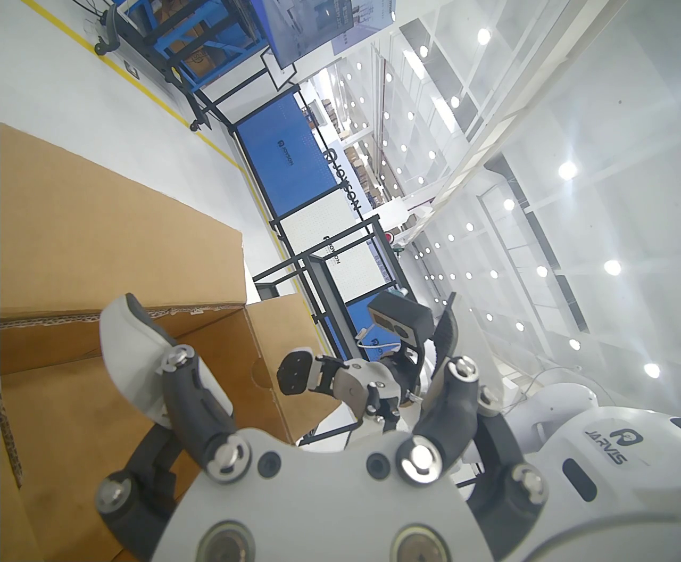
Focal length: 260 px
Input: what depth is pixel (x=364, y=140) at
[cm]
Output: 564.6
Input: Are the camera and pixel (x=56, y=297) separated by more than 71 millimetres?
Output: Yes.
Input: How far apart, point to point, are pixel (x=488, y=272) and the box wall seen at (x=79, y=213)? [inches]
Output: 266.0
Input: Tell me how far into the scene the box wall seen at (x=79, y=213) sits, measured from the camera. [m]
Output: 0.177
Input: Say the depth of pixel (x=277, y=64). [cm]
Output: 250.5
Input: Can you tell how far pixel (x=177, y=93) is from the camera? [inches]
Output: 91.1
